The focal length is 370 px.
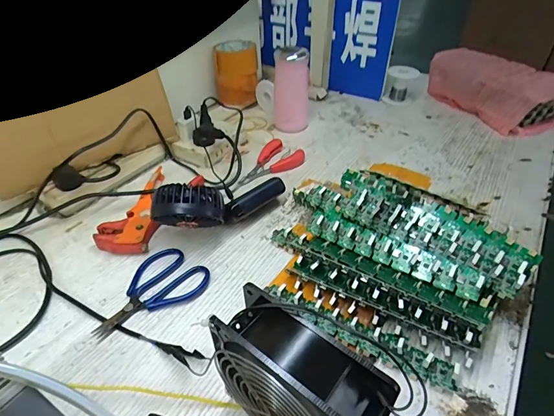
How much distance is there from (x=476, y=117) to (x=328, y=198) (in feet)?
1.326

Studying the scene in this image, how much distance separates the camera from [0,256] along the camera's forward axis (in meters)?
0.454

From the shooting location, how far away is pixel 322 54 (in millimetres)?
741

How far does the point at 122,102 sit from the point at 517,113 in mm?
626

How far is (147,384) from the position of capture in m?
0.333

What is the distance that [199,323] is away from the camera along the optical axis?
0.381m

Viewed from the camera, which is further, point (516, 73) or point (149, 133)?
point (516, 73)

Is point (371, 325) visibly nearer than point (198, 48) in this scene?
Yes

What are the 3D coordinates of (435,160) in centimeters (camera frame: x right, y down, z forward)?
(25.6, -7.7, 59.2)

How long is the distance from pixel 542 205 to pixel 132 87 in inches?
23.70

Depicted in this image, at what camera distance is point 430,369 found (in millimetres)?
333

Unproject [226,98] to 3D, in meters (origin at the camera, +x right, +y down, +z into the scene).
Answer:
(-0.098, -0.213, 0.718)

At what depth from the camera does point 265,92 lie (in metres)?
0.721

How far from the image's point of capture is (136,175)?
57.9 cm

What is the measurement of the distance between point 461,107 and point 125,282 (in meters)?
0.665

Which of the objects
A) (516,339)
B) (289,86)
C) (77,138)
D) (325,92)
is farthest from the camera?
(325,92)

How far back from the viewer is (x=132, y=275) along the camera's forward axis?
0.430m

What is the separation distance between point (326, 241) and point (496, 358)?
0.199 meters

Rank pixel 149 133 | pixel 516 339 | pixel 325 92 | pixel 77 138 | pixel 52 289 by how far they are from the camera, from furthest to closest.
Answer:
pixel 325 92
pixel 149 133
pixel 77 138
pixel 52 289
pixel 516 339

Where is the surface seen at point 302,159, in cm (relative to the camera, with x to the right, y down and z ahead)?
(4.2, -8.0, 59.8)

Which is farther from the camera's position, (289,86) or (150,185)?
(289,86)

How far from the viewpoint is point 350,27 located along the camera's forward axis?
70.9 centimetres

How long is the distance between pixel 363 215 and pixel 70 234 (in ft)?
1.237
